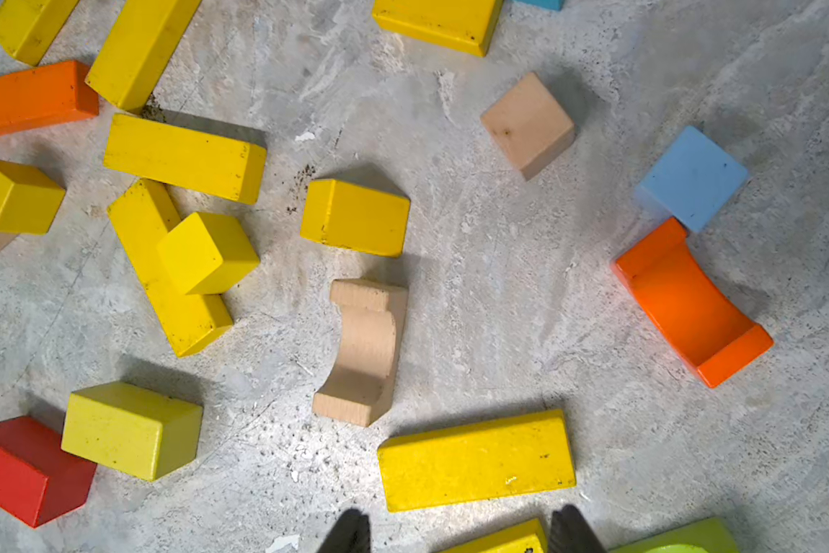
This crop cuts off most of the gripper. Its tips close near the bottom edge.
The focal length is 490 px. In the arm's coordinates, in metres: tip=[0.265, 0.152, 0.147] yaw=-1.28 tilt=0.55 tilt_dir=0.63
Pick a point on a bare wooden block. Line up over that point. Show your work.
Bare wooden block: at (529, 124)
Going straight down, the gripper lands at: (505, 386)
Error right in the image ≈ 0.012 m
Error up in the image ≈ 0.111 m
Image right, in the arm's axes = (cos(yaw), sin(yaw)) = (cos(-1.28), sin(-1.28)) = (0.287, -0.958)
Image up, in the arm's axes = (-sin(yaw), cos(yaw)) = (0.958, 0.287)
Move = error right · image right + error up · image up = 0.012 · (0.287, -0.958) + 0.111 · (0.958, 0.287) = (0.110, 0.020) m
Target = tip + move = (0.265, 0.152) + (0.110, 0.020) = (0.375, 0.172) m
Distance to move = √(0.110² + 0.020²) = 0.112 m
Lined up before moving (within 0.02 m)? 0.112 ≥ 0.02, so no
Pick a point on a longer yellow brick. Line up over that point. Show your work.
Longer yellow brick: at (500, 457)
Going straight down, the gripper lands at: (505, 386)
Error right in the image ≈ -0.001 m
Error up in the image ≈ -0.028 m
Image right, in the arm's axes = (cos(yaw), sin(yaw)) = (cos(-1.28), sin(-1.28)) = (0.287, -0.958)
Image up, in the arm's axes = (-sin(yaw), cos(yaw)) = (0.958, 0.287)
Move = error right · image right + error up · image up = -0.001 · (0.287, -0.958) + (-0.028) · (0.958, 0.287) = (-0.027, -0.007) m
Target = tip + move = (0.265, 0.152) + (-0.027, -0.007) = (0.238, 0.145) m
Distance to move = √((-0.027)² + (-0.007)²) = 0.028 m
Lined up before moving (within 0.02 m)? 0.028 ≥ 0.02, so no
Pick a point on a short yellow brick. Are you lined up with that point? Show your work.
Short yellow brick: at (135, 430)
Going straight down, the gripper lands at: (505, 386)
Error right in the image ≈ -0.182 m
Error up in the image ≈ -0.024 m
Image right, in the arm's axes = (cos(yaw), sin(yaw)) = (cos(-1.28), sin(-1.28)) = (0.287, -0.958)
Image up, in the arm's axes = (-sin(yaw), cos(yaw)) = (0.958, 0.287)
Move = error right · image right + error up · image up = -0.182 · (0.287, -0.958) + (-0.024) · (0.958, 0.287) = (-0.075, 0.167) m
Target = tip + move = (0.265, 0.152) + (-0.075, 0.167) = (0.190, 0.319) m
Distance to move = √((-0.075)² + 0.167²) = 0.183 m
Lined up (within 0.02 m)? 0.183 ≥ 0.02, so no
